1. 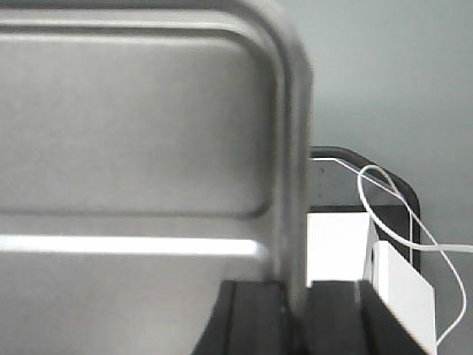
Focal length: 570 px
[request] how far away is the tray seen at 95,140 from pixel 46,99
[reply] approx. 1.2 centimetres
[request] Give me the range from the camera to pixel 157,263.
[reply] approx. 13.3 centimetres
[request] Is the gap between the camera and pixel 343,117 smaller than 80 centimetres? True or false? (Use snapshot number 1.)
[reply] false
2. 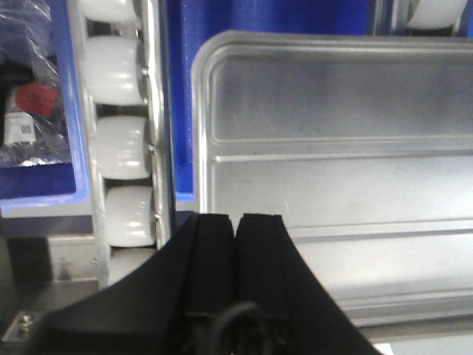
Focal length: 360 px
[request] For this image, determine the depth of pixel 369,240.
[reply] approx. 19.1 centimetres
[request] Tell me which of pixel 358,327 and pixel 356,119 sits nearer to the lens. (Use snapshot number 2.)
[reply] pixel 356,119
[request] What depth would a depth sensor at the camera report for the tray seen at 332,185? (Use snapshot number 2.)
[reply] approx. 18.1 centimetres
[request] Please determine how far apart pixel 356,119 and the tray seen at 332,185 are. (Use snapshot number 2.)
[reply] approx. 3.4 centimetres
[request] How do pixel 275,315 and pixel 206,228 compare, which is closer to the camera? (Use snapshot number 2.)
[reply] pixel 275,315
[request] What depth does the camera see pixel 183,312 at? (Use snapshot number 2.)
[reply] approx. 6.8 centimetres
